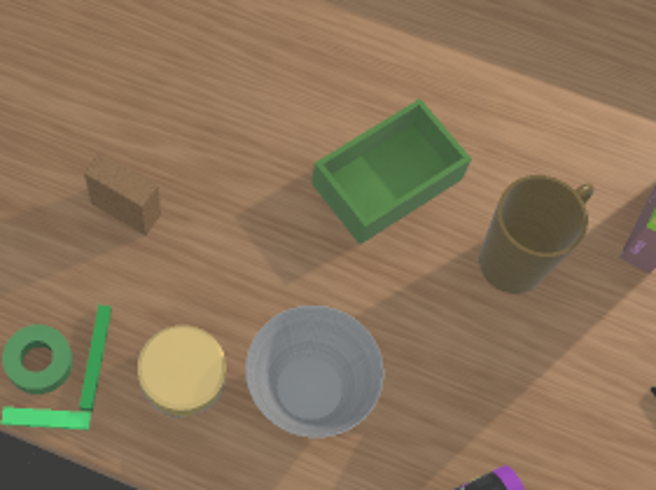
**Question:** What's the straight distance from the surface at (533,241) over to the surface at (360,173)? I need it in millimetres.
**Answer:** 192 millimetres

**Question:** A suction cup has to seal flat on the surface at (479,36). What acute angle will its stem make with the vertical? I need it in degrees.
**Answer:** 0°

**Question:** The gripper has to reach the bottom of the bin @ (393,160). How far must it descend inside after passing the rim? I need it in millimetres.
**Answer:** 40 millimetres

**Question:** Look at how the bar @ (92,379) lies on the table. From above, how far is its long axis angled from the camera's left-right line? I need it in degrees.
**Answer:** 84°

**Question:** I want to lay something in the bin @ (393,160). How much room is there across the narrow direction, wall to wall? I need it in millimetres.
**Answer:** 74 millimetres

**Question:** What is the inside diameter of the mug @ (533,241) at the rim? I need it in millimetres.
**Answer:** 77 millimetres

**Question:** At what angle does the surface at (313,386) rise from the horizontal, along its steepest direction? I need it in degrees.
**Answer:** 0°

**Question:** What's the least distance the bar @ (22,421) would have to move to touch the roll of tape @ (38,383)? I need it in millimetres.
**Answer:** 16 millimetres

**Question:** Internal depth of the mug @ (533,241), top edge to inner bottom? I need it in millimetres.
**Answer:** 107 millimetres

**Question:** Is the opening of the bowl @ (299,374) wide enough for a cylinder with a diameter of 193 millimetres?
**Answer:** No

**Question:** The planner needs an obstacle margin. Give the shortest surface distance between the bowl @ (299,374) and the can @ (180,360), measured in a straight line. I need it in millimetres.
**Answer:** 29 millimetres

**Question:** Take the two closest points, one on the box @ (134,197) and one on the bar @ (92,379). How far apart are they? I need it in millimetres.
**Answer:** 88 millimetres

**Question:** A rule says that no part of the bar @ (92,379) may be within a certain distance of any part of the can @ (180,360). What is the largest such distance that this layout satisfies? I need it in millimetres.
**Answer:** 39 millimetres

